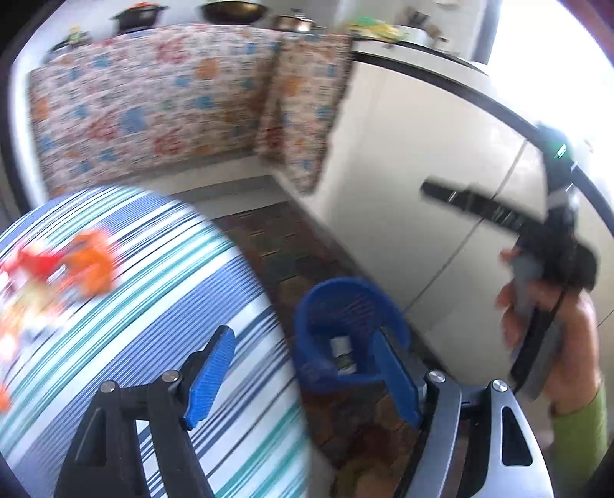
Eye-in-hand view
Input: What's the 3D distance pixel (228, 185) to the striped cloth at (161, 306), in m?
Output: 0.963
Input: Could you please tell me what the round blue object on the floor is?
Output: It is a blue plastic tub or basin.
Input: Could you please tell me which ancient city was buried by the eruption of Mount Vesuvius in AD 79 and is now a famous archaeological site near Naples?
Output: The city was Pompeii.
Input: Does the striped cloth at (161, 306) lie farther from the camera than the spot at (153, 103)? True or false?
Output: False.
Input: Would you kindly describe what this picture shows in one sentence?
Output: A gripper's two fingers reach into a kitchen-like room with a striped tabletop on the left, a patterned cloth and pans at the back, and a hand holding a dark device on the right.
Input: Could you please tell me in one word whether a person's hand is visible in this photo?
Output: Yes
